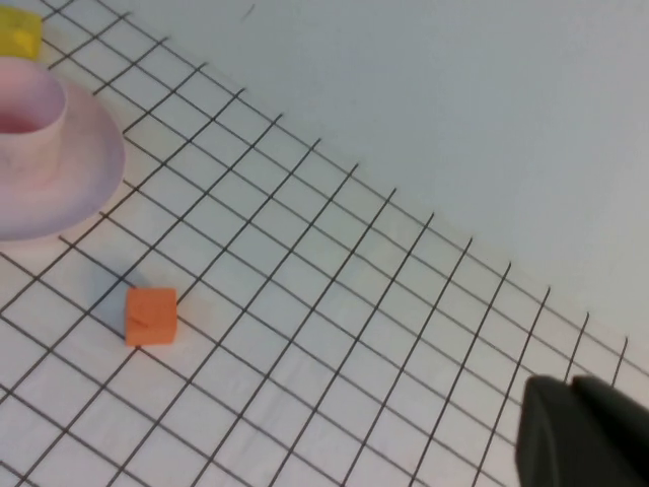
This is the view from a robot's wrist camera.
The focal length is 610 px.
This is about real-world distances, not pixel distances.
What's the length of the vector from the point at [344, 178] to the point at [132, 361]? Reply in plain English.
Just about 28.9 cm.
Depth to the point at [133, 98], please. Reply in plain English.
Roughly 61.3 cm.
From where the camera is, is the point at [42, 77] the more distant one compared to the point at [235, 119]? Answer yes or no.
no
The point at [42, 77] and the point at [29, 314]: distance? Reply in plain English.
Just about 19.4 cm.
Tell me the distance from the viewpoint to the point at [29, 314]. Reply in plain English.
48.8 cm, roughly.
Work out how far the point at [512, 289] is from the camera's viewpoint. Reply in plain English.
About 65.2 cm from the camera.
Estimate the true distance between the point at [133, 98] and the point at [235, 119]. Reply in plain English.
Around 10.3 cm.
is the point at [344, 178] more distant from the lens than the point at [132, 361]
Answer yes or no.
yes
